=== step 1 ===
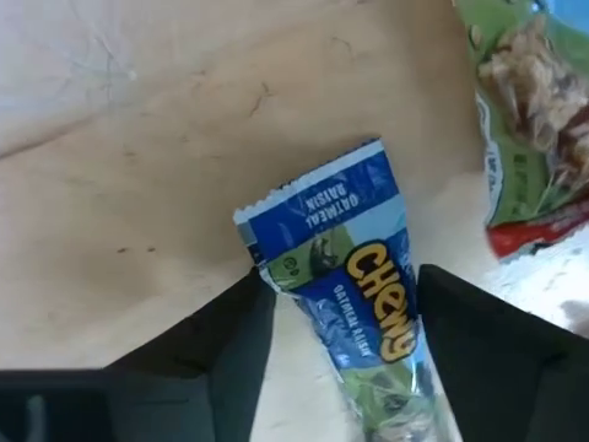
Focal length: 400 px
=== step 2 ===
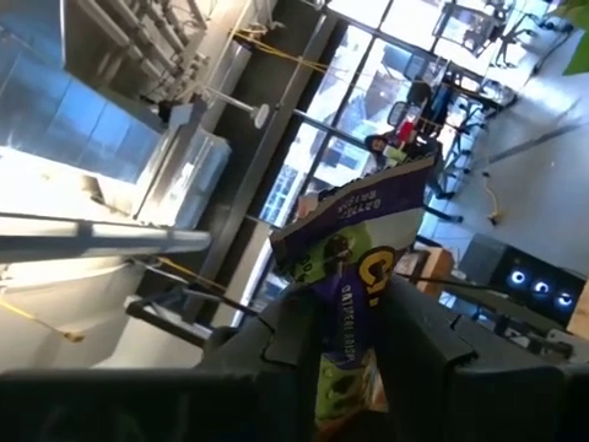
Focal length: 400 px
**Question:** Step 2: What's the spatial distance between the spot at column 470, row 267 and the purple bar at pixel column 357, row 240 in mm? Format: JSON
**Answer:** {"result_mm": 2138}

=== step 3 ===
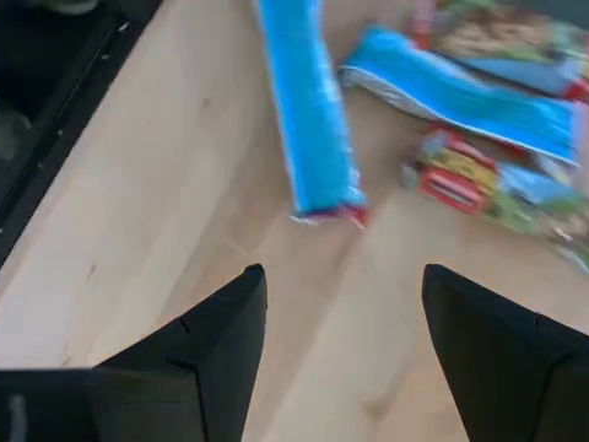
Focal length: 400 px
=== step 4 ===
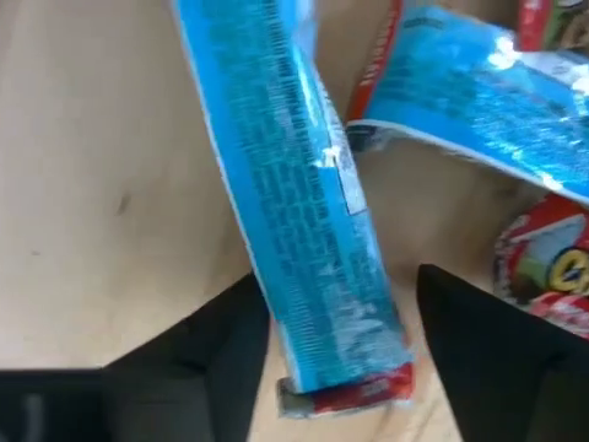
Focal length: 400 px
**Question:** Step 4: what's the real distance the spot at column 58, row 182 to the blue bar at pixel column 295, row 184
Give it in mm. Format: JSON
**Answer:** {"result_mm": 64}

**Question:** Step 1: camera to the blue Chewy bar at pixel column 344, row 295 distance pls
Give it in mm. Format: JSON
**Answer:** {"result_mm": 85}

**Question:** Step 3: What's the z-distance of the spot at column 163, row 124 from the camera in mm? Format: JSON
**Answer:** {"result_mm": 191}

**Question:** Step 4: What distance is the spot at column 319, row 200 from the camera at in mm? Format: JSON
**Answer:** {"result_mm": 82}

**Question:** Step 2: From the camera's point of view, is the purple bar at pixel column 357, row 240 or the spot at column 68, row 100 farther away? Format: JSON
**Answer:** {"result": "spot at column 68, row 100"}

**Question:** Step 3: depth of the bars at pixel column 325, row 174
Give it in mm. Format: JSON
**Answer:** {"result_mm": 176}

